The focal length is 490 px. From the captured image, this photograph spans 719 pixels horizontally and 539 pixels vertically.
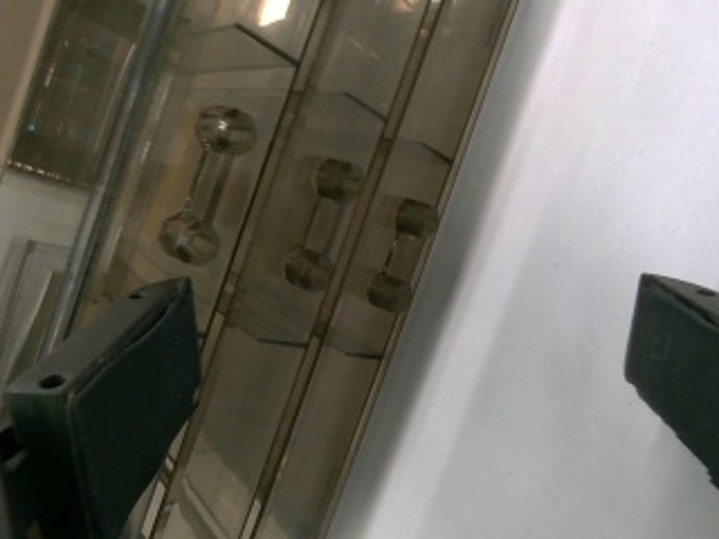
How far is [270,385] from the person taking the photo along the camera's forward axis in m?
0.140

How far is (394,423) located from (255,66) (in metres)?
0.118

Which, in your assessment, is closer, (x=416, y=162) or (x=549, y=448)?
(x=549, y=448)

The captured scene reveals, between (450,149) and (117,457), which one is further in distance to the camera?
(450,149)

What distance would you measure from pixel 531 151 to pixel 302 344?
9.2 centimetres

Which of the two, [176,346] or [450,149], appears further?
[450,149]

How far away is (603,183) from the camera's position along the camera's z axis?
134 mm

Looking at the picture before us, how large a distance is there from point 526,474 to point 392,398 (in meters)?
0.051

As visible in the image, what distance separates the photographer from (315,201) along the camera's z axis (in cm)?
13.1

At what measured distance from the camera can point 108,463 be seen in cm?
6.3

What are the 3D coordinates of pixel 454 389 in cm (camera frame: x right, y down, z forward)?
(3.0, 3.8, 15.2)

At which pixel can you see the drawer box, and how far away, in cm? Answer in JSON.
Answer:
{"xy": [257, 257], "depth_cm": 12.5}

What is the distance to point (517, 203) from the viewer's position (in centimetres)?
15.0

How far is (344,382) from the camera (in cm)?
15.9

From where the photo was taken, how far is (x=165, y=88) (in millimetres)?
98

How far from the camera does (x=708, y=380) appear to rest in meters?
0.074

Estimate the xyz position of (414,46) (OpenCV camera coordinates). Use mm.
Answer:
(16, -64, 139)

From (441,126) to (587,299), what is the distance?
0.225ft
